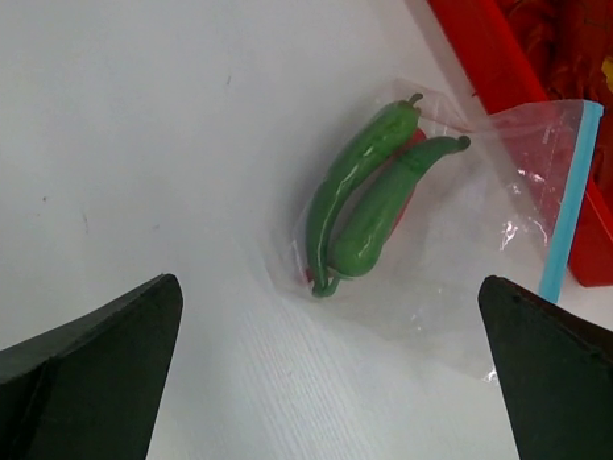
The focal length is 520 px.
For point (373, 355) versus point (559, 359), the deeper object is point (373, 355).
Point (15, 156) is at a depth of thirty-seven centimetres.
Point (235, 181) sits forty centimetres from the camera.
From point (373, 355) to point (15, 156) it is twenty-nine centimetres.
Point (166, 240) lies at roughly thirty-eight centimetres from the camera.
